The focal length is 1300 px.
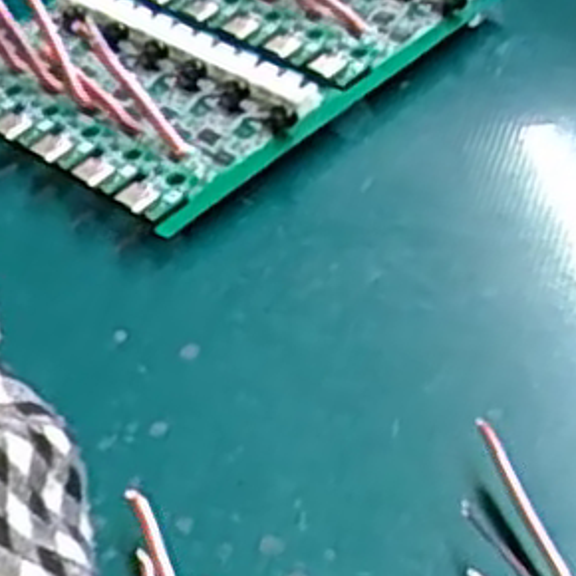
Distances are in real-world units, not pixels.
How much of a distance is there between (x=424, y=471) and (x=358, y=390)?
0.085 ft

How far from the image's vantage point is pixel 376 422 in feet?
0.831

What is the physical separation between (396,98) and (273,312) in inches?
3.11

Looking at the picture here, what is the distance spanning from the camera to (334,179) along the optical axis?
31.1 centimetres

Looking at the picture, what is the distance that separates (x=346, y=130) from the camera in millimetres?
323

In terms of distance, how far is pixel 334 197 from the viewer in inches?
12.01

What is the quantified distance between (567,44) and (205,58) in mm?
93

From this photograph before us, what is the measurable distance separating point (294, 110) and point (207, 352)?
0.069 meters

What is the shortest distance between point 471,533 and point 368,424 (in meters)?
0.035

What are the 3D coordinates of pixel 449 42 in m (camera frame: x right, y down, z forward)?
(0.042, -0.064, 0.336)

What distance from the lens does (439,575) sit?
22.4cm

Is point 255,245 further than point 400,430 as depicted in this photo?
Yes

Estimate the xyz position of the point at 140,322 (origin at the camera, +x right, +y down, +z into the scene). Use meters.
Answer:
(-0.032, 0.008, 0.285)

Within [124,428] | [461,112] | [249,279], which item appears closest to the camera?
[124,428]

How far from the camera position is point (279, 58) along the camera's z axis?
33.1cm

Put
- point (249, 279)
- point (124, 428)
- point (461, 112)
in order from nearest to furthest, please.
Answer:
1. point (124, 428)
2. point (249, 279)
3. point (461, 112)

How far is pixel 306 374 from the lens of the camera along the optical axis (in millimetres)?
266

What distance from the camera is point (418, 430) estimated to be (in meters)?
0.249

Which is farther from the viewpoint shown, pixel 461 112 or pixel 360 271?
pixel 461 112

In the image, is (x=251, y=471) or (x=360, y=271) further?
(x=360, y=271)

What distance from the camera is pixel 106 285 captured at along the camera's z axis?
0.303 metres

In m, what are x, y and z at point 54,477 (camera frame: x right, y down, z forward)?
(-0.036, 0.030, 0.206)

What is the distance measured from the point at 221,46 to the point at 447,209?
3.17 inches
